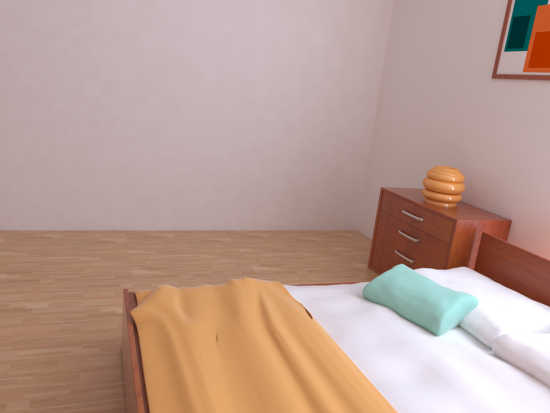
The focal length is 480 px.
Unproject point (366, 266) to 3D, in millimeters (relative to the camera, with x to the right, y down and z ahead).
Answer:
(688, 457, 3600)

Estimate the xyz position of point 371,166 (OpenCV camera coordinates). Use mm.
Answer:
(881, -359, 4327)

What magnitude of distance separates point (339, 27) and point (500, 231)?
213 centimetres

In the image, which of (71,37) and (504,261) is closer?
(504,261)

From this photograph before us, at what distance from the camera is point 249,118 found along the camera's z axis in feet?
12.8

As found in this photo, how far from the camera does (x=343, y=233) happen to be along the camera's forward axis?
14.5ft

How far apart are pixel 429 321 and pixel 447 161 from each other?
171cm

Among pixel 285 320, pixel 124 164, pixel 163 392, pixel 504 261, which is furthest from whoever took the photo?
pixel 124 164

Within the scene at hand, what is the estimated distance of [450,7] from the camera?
339cm

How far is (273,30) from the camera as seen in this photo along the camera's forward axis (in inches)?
149

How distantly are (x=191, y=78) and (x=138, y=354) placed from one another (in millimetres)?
2499

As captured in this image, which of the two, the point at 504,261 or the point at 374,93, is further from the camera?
the point at 374,93

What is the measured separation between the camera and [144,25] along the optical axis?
3452 mm

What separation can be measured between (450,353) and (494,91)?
6.15 ft

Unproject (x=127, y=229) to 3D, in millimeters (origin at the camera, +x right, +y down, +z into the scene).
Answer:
(-1178, 187, 3805)

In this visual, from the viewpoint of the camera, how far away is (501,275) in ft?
8.57

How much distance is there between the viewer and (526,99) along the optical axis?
279 centimetres

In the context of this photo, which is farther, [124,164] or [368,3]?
[368,3]

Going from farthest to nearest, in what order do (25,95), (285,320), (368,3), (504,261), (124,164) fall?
(368,3), (124,164), (25,95), (504,261), (285,320)

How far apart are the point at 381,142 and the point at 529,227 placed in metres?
1.69

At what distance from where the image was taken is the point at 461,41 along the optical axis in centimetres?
329

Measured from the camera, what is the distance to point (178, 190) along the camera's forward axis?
152 inches

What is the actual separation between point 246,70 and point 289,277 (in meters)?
1.69
